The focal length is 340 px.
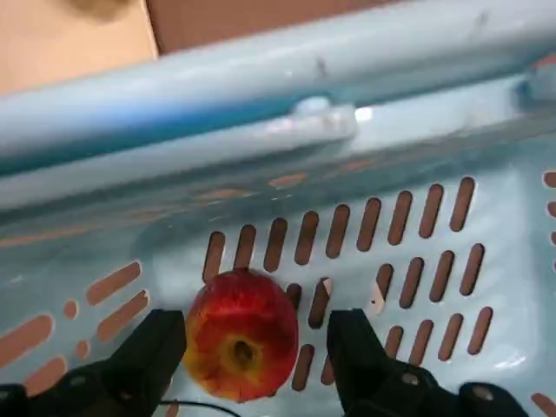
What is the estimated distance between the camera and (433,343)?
0.240 meters

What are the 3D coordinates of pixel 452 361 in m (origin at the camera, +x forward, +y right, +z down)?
(0.242, 0.124, 0.109)

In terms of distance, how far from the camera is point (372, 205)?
23.0 centimetres

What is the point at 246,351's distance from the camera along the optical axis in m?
0.181

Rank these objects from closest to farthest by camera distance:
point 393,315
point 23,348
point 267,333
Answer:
point 23,348
point 267,333
point 393,315

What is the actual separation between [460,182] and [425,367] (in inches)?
5.30

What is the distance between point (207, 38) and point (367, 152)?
0.618ft

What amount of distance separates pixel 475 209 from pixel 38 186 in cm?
24.6

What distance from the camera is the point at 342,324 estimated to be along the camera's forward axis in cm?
12.2

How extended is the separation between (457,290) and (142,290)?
8.44 inches

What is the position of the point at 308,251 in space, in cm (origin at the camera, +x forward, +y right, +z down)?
(23.2, 1.9, 2.7)

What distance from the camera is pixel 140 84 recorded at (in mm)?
47

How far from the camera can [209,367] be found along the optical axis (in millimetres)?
178

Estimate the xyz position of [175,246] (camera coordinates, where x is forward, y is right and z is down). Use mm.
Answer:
(231, -73, 24)

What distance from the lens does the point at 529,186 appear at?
0.219 metres

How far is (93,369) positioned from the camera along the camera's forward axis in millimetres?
94

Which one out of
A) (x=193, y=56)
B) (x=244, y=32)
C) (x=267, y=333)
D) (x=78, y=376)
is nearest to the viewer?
(x=193, y=56)

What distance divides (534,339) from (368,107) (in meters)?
0.262

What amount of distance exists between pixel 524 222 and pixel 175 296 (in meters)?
0.245

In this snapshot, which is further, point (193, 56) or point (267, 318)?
point (267, 318)

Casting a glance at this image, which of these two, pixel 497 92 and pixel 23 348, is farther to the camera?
pixel 23 348

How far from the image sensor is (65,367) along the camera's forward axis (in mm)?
142

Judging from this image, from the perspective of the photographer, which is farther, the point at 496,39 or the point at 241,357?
the point at 241,357
